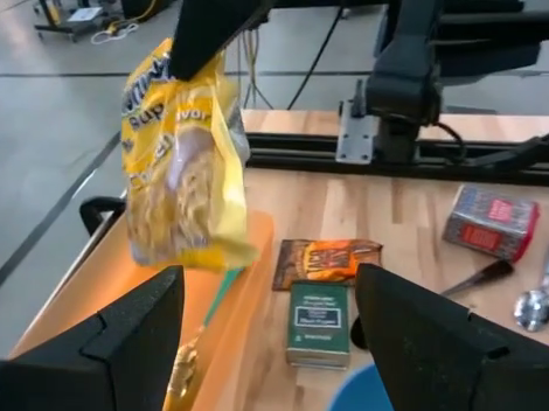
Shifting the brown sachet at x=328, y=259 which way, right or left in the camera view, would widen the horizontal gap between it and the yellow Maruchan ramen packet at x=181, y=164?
right
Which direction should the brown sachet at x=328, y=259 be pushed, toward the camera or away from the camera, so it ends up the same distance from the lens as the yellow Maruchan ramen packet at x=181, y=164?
toward the camera
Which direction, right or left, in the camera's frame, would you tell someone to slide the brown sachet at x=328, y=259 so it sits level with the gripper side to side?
left
